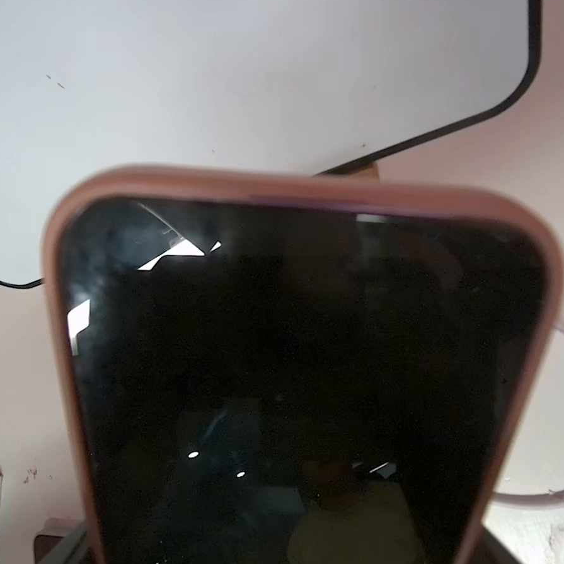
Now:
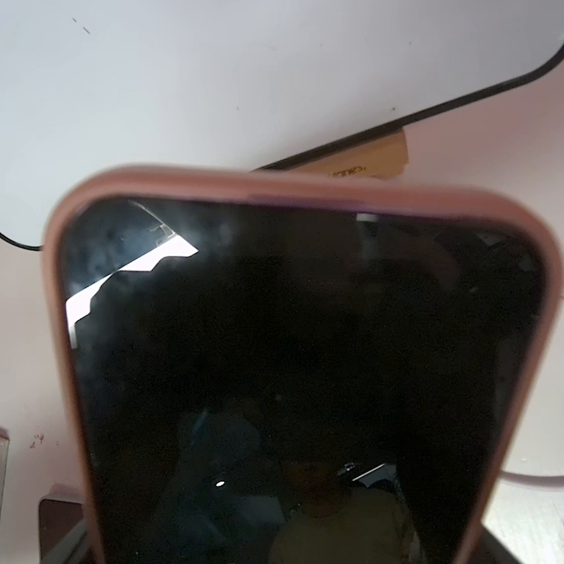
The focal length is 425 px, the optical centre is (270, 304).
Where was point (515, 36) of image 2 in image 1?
[475, 78]
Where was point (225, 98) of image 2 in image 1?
[201, 143]
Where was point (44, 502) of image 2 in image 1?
[39, 538]
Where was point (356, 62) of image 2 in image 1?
[324, 105]
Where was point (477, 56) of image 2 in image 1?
[441, 96]
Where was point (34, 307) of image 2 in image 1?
[24, 342]
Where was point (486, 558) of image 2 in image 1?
on the gripper
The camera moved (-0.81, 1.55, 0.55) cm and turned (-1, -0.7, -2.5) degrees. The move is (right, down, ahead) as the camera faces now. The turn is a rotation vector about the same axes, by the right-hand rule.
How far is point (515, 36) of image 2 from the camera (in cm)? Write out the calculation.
Same point in image 1: (475, 78)
Lens distortion: small, but non-square pixels can throw off triangulation
Estimated depth ≈ 20.4 cm
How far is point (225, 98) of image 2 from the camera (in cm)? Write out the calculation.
Same point in image 1: (201, 143)
Lens distortion: small, but non-square pixels can throw off triangulation
Estimated depth ≈ 24.1 cm
